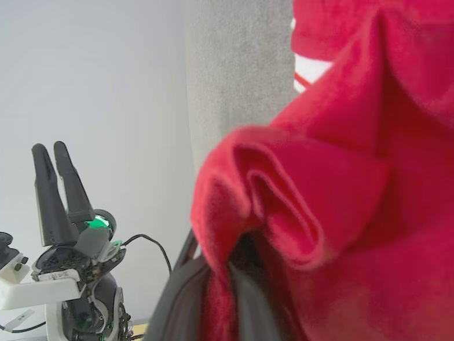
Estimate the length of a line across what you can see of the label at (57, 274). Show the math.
True size ~ 3.2 cm
Opposite edges: (38, 274), (79, 275)
Size in the image = sqrt((79 - 38)**2 + (275 - 274)**2) = 41 px
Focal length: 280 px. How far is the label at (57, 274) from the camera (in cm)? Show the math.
Depth = focal length * true size / size in the image = 280 * 3.2 / 41 = 21.9 cm
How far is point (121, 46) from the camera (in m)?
0.620
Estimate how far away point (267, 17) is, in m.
0.195
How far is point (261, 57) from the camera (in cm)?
21.4
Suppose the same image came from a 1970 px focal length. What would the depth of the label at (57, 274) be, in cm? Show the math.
Depth = focal length * true size / size in the image = 1970 * 3.2 / 41 = 153.8 cm
